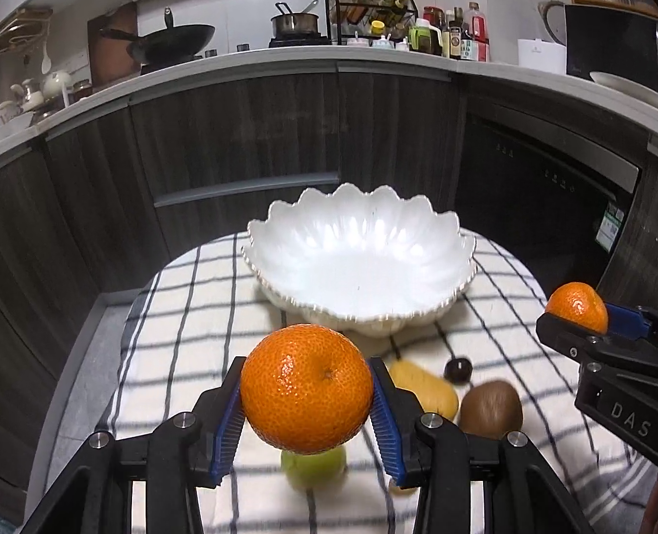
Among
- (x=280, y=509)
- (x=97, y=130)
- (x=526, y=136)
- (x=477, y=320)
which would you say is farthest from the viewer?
(x=97, y=130)

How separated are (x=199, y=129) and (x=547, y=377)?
3.002ft

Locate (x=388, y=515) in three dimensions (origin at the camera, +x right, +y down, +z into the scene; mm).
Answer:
(49, 182, 163)

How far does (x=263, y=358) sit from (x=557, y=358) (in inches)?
14.09

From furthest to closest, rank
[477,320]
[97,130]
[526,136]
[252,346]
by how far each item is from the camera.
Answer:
[97,130] → [526,136] → [477,320] → [252,346]

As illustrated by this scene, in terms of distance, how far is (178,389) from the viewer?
25.2 cm

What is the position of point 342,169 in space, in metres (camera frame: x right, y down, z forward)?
(0.044, -0.296, 0.878)

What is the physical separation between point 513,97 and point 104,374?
4.796ft

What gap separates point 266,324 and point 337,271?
0.12m

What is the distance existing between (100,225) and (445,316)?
1048mm

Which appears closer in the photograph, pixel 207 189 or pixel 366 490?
pixel 366 490

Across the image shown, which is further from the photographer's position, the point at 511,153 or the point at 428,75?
the point at 428,75

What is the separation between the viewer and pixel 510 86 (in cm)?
54.8

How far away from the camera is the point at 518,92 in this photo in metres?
0.53

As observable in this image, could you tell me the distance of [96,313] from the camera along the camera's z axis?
913mm

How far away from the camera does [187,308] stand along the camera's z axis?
349mm

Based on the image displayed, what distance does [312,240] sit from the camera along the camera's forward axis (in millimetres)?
443

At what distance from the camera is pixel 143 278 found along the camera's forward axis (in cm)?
96.1

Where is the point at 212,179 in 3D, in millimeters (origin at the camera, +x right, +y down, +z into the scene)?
(-342, -266, 816)

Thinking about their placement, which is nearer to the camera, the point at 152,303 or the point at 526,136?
the point at 152,303

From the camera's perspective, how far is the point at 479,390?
21.1 centimetres

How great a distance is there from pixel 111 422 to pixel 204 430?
256mm

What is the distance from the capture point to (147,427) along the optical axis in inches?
8.36
